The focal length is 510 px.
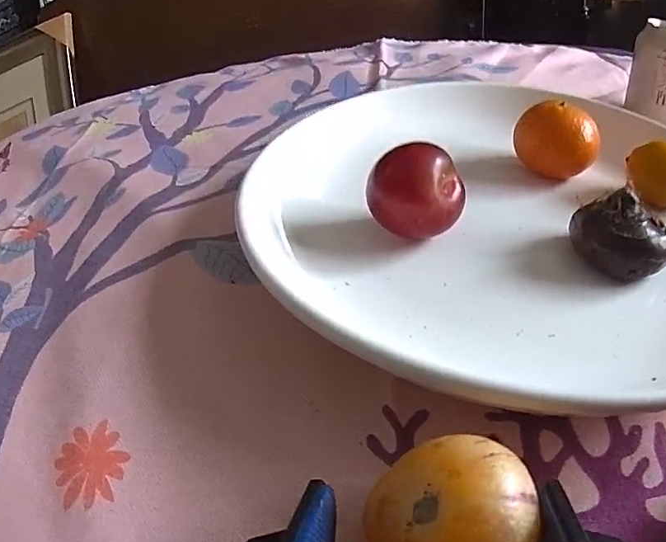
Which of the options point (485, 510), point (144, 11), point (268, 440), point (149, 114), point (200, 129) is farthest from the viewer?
point (144, 11)

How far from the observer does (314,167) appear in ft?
0.825

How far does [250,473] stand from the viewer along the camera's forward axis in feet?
0.472

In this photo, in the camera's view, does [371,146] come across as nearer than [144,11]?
Yes

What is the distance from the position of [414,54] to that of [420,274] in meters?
0.352

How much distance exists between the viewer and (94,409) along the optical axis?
0.559ft

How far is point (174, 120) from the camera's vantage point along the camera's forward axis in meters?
0.390

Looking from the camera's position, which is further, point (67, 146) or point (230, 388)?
point (67, 146)

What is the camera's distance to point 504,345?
164 mm

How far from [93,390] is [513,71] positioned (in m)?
0.426

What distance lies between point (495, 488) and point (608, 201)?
0.138m

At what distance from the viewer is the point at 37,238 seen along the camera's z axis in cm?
28.2

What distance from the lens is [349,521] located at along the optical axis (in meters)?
0.128

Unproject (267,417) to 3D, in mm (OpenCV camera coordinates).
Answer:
(-22, 47, 160)

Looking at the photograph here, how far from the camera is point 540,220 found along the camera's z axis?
22.3cm

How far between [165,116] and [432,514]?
39.2cm

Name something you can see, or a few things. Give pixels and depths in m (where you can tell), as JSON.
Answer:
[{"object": "red plum", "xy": [415, 190], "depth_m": 0.195}, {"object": "white plate", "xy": [522, 355], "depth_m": 0.159}, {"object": "yellow-orange fruit", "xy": [450, 521], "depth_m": 0.092}, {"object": "dark water chestnut", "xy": [621, 237]}]

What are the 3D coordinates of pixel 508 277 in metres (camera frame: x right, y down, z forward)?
(0.069, 0.002, 0.193)
